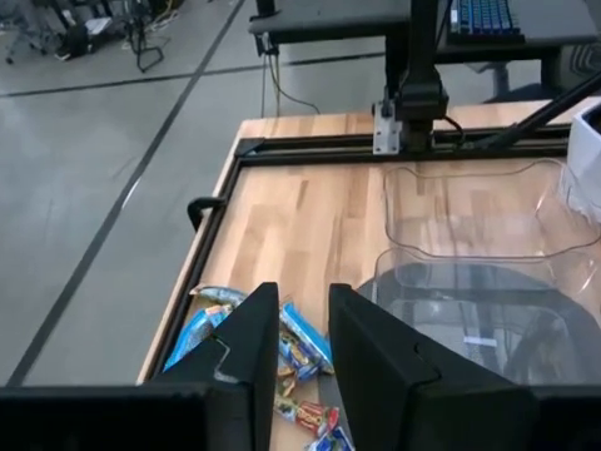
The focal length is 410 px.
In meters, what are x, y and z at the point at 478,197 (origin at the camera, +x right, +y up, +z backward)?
(0.305, 0.048, -0.725)

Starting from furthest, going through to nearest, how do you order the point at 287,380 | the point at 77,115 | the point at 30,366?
the point at 77,115 → the point at 30,366 → the point at 287,380

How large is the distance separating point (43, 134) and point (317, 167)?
9.374ft

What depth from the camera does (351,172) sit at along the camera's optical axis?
817mm

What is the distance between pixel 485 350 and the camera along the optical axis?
54.3cm

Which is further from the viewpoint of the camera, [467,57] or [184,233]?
[184,233]

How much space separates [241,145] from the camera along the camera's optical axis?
2.978ft

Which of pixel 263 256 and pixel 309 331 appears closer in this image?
pixel 309 331

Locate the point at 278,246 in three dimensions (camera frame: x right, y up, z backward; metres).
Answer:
(-0.041, -0.037, -0.716)

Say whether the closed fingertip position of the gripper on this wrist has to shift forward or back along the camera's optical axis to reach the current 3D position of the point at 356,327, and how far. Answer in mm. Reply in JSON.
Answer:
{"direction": "back", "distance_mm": 31}

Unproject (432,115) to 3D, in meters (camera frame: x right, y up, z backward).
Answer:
(0.231, 0.194, -0.739)

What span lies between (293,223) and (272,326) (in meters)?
0.665

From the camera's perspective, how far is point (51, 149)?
2702mm

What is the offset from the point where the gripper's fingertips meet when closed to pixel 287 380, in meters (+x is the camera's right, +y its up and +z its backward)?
(-0.019, -0.184, -0.422)

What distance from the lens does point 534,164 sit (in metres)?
0.755

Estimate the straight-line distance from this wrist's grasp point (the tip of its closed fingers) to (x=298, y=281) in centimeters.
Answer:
55.5

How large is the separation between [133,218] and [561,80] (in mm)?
1954

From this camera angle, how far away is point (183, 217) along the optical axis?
80.40 inches

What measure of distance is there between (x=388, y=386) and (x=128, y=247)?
2.087 meters

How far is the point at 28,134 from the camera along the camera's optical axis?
289.1 cm

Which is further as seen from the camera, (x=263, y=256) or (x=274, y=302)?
(x=263, y=256)

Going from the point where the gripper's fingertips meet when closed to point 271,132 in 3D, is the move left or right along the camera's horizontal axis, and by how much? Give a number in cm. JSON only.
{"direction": "left", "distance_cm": 7.1}

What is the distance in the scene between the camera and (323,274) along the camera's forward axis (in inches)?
26.03

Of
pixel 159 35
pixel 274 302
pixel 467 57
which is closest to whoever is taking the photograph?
pixel 274 302

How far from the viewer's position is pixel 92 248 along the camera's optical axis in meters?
1.992

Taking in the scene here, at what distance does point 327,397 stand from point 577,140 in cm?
51.5

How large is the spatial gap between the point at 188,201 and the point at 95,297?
2.184 feet
